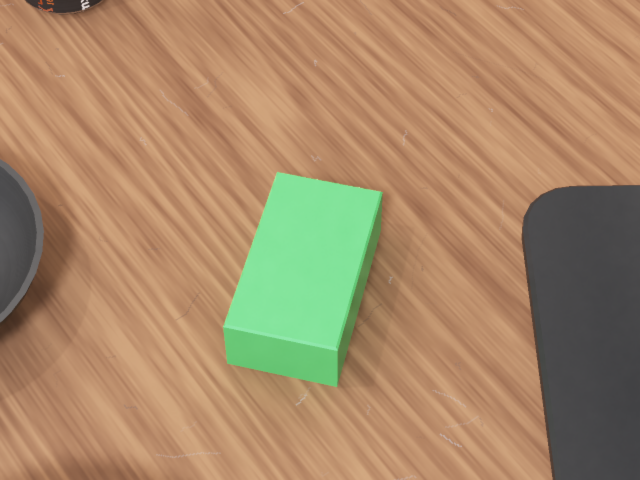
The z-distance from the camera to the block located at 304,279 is 571 mm.
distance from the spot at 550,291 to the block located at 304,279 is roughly 110 mm
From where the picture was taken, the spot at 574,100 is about 673 mm away.
